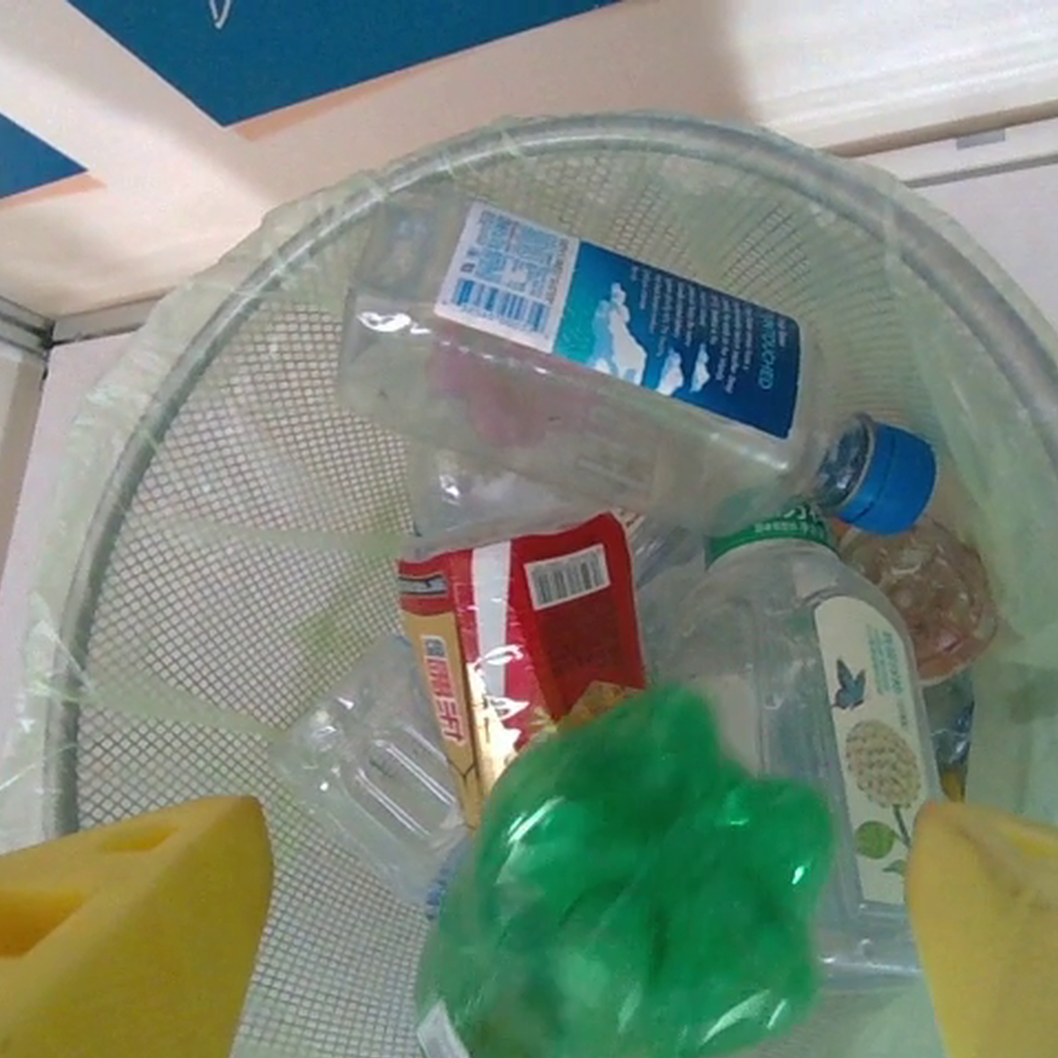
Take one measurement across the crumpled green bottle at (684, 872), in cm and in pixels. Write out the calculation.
Physical size ≈ 6.2 cm
Endpoints: (458, 872), (827, 872)
Size in pixels = 827 - 458 = 369 px
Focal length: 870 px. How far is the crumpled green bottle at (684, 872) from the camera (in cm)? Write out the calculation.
Depth = focal length * physical size / size in pixels = 870 * 6.2 / 369 = 14.6 cm
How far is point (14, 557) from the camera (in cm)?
72.6
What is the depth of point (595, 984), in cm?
12.9
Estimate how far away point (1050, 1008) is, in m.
0.067
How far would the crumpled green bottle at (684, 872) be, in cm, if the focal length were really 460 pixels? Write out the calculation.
Depth = focal length * physical size / size in pixels = 460 * 6.2 / 369 = 7.7 cm
